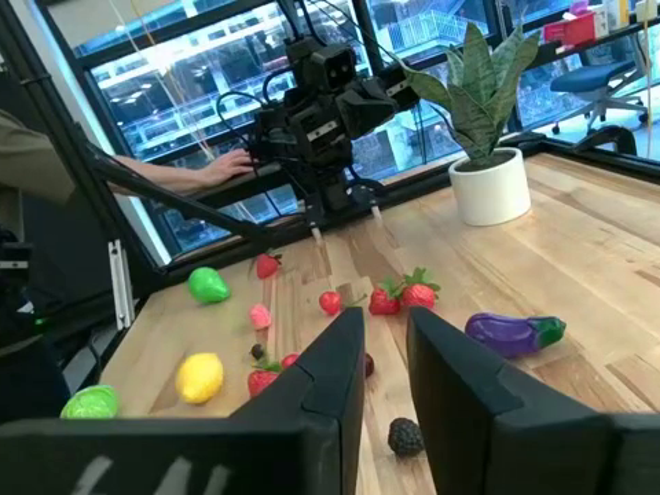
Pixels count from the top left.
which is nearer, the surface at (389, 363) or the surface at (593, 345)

the surface at (593, 345)

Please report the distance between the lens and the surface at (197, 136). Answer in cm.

343.3 centimeters

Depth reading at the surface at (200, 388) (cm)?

42.0 centimeters

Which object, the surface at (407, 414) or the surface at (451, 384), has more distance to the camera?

the surface at (407, 414)

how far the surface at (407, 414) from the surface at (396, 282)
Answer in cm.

20.9 centimeters

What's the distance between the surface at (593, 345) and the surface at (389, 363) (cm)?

16.3 centimeters

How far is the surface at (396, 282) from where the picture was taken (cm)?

52.3 centimeters

